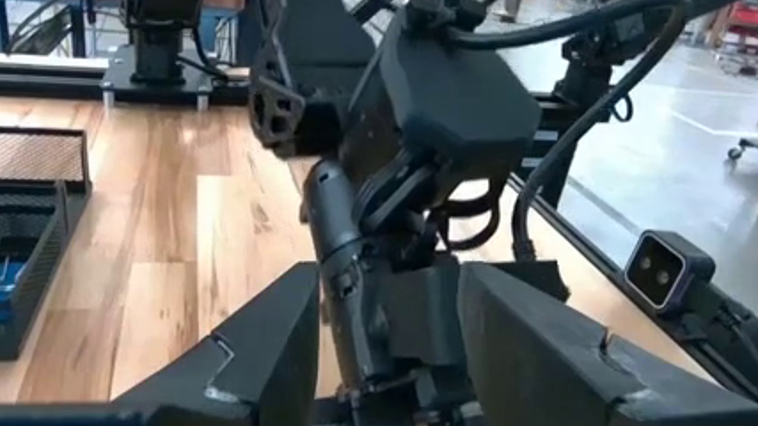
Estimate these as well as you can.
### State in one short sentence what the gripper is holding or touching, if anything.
The gripper does not appear to be holding anything.

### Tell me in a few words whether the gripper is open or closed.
It is open.

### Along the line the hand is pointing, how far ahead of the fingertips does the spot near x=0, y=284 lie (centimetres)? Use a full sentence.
In the pointing direction, the distance still to close between the jaws and the spot near x=0, y=284 is 21.4 cm.

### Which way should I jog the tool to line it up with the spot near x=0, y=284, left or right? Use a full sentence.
To center on the spot near x=0, y=284, the arm must translate left.

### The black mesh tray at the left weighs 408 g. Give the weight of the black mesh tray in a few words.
408 g

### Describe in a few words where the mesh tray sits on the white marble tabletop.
The tabletop is wood, not white marble; the tray is at the left.

